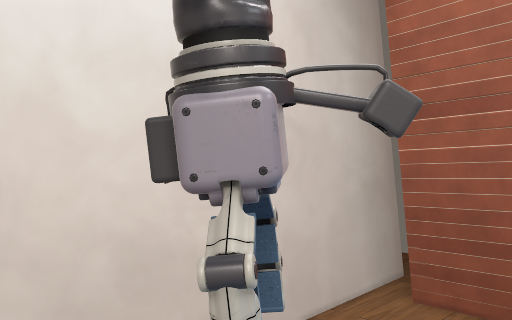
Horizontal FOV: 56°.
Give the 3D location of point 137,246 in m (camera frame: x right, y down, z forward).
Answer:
(-0.512, 0.374, 2.081)

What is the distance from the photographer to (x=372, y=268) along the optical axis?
3059 millimetres

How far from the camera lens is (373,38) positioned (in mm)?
3131

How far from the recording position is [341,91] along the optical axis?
2.924 meters

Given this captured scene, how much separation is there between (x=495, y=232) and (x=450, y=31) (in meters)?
1.020

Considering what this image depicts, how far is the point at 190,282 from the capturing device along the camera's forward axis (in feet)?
7.344

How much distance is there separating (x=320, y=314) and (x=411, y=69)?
1.455 meters

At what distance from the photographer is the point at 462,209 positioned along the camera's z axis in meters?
2.476

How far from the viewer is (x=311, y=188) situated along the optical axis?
2.743 meters

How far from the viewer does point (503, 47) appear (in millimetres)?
2228

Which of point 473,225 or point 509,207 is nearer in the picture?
point 509,207

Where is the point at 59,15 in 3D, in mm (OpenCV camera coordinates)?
(-777, -571, 1906)

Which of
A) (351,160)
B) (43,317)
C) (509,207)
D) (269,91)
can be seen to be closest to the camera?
(269,91)

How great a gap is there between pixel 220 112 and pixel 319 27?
272.6 centimetres

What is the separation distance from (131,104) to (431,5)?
1.595 meters

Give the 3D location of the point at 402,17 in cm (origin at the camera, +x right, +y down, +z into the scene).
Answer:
(79.6, -77.4, 261.9)

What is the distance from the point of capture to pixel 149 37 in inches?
84.42

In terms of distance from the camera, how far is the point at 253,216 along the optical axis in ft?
0.747

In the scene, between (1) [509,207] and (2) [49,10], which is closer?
(2) [49,10]

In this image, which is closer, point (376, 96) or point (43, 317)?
point (376, 96)

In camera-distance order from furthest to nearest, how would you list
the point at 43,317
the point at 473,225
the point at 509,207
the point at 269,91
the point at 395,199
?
the point at 395,199 > the point at 473,225 > the point at 509,207 > the point at 43,317 > the point at 269,91

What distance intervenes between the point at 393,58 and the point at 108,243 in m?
1.794

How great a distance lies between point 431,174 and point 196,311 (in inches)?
55.73
